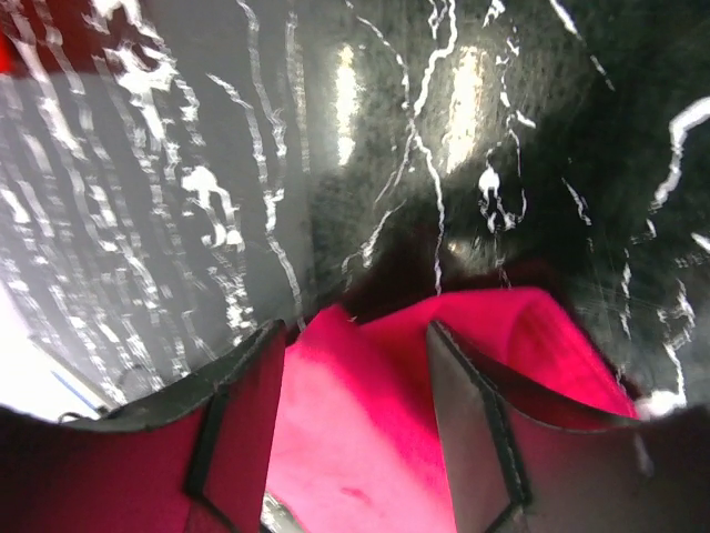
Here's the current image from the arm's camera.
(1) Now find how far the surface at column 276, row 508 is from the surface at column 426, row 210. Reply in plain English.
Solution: Estimated: 35.9 cm.
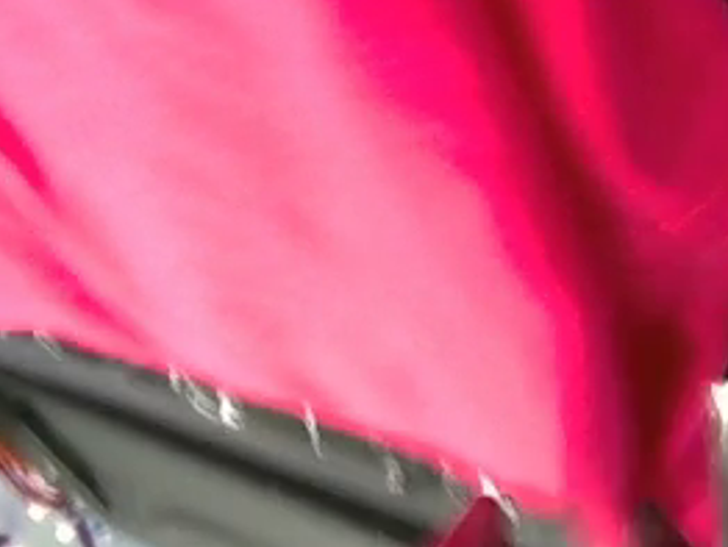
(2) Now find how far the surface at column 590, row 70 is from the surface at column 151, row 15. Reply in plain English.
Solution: Estimated: 5.7 cm.
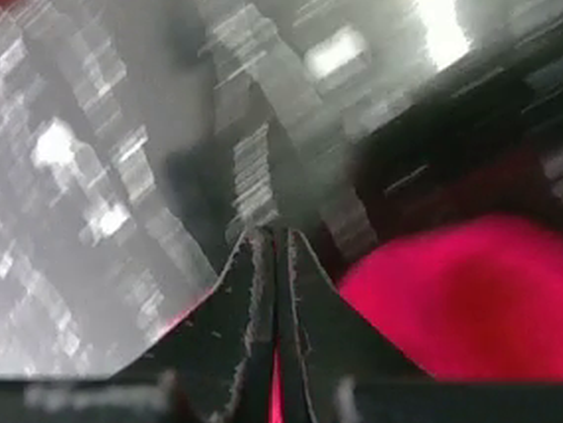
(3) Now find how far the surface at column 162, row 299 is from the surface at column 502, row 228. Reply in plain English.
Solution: Estimated: 14.6 cm.
